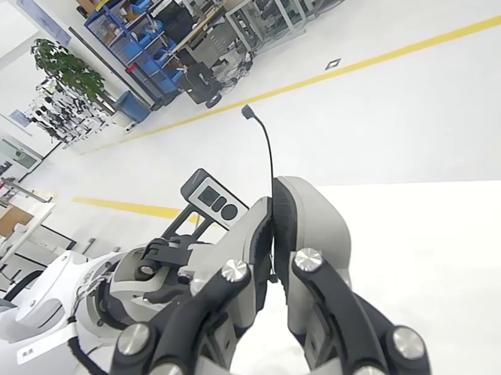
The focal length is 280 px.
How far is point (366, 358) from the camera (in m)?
0.062
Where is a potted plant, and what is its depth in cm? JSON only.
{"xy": [52, 57], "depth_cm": 447.4}
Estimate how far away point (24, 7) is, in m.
4.199
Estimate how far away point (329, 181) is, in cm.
158.1
